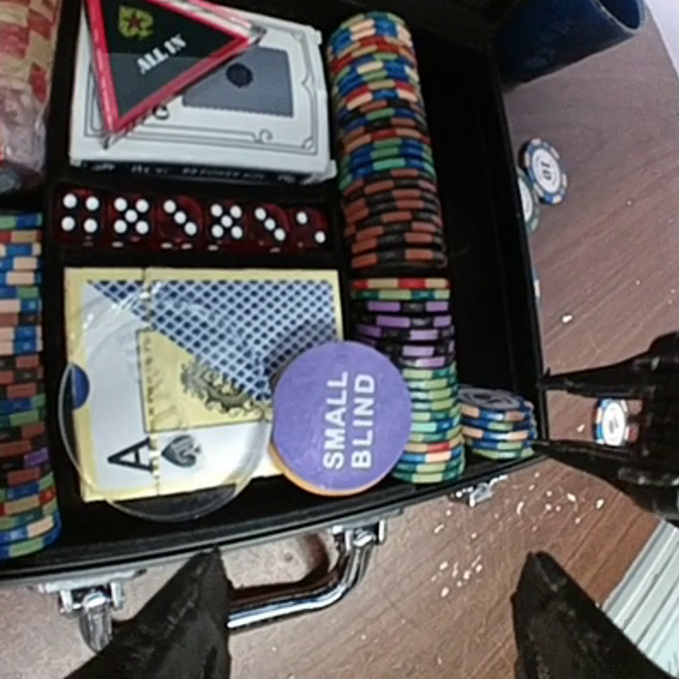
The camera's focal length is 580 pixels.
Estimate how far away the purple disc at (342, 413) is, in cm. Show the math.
Actual span: about 4.8 cm
Endpoints: (342, 342), (342, 494)
Apparent span = 494 - 342 = 152 px
Distance = focal length * actual span / apparent span = 580 * 4.8 / 152 = 18.3 cm
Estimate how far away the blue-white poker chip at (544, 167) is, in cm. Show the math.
Actual span: about 4.1 cm
Endpoints: (531, 139), (560, 201)
Apparent span = sqrt((560 - 531)^2 + (201 - 139)^2) = 68 px
Distance = focal length * actual span / apparent span = 580 * 4.1 / 68 = 35.0 cm
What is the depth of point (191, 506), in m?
0.150
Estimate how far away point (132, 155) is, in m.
0.162
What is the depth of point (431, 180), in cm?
21.0
